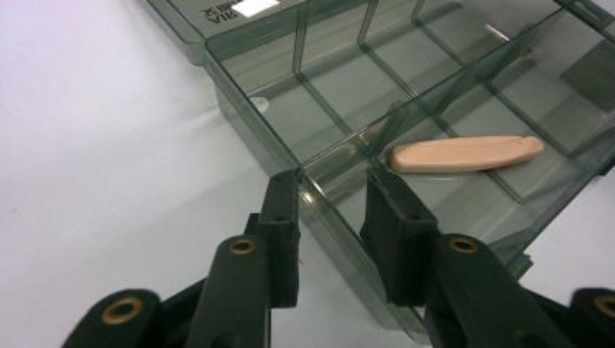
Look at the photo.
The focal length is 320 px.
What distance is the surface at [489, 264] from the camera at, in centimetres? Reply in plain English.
Relative to the camera, the surface at [489, 264] sits at a depth of 6.1 centimetres.
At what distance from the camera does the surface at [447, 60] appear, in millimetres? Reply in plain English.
The surface at [447, 60] appears at a camera distance of 197 millimetres.
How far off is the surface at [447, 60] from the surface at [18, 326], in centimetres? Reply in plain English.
The surface at [18, 326] and the surface at [447, 60] sit about 24.1 centimetres from each other.
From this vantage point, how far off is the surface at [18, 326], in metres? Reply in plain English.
The depth of the surface at [18, 326] is 0.107 metres.
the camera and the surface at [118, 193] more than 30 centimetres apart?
No.
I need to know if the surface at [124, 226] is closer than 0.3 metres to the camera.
Yes.
